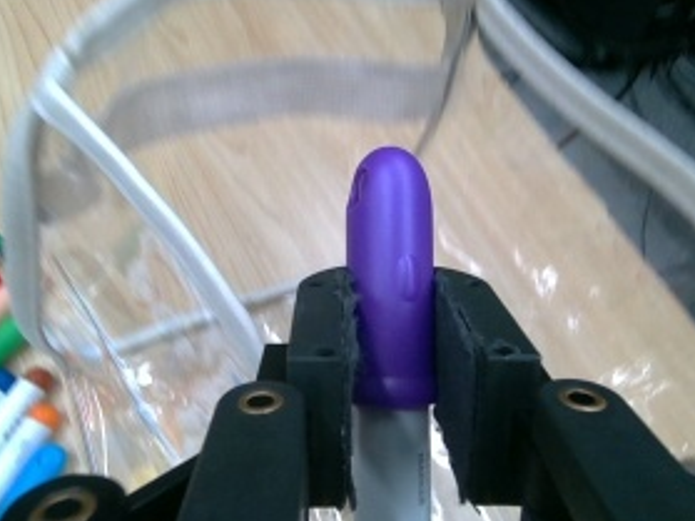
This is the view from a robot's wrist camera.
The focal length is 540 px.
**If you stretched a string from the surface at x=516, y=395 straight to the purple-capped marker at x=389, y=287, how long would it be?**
About 3.1cm, straight-line.

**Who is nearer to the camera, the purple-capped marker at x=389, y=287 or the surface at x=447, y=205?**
The purple-capped marker at x=389, y=287, by the look of it.

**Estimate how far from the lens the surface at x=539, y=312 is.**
Depth: 36.8cm.

